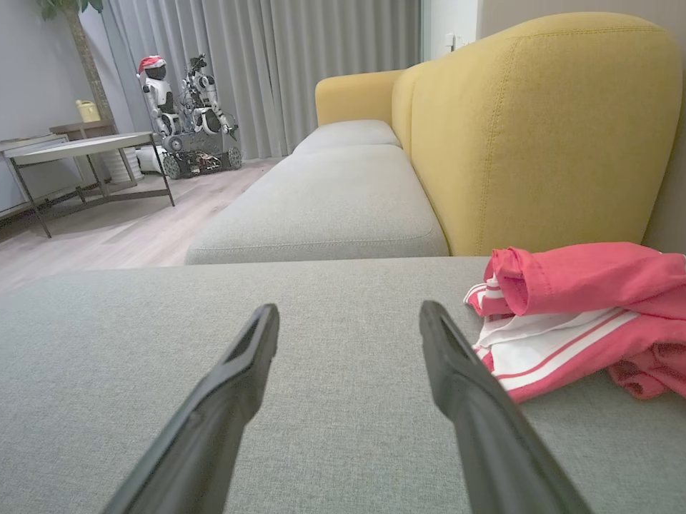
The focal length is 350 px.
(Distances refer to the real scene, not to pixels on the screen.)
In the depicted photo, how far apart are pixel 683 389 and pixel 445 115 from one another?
0.712 meters

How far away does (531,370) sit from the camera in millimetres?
257

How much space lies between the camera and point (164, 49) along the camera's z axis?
343.9cm

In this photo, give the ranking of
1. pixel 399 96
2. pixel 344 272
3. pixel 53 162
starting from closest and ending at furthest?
pixel 344 272 < pixel 399 96 < pixel 53 162

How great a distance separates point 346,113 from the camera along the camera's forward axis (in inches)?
110.79

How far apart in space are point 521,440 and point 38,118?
3.568 meters

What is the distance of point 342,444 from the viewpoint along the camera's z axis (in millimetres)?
239

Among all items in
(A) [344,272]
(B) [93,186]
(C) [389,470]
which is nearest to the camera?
(C) [389,470]

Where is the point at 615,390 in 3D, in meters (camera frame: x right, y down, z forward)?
(0.210, 0.102, 0.258)

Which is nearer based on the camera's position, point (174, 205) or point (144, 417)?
point (144, 417)

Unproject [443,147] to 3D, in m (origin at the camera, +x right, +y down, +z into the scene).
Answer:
(0.226, -0.246, 0.815)

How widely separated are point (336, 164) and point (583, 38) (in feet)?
2.624

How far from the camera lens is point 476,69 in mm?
628

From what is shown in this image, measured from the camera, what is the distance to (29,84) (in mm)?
2561

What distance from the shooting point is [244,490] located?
21.8 cm

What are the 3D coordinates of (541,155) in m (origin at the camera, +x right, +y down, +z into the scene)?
(0.301, -0.153, 0.544)

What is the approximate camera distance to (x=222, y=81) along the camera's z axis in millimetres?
3558

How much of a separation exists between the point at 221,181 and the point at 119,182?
0.948 metres

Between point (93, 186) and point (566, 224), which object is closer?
point (566, 224)

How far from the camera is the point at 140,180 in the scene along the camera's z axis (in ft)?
10.717

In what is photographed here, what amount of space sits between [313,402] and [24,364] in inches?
12.69

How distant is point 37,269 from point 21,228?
3.262 ft

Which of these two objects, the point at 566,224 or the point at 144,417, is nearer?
the point at 144,417
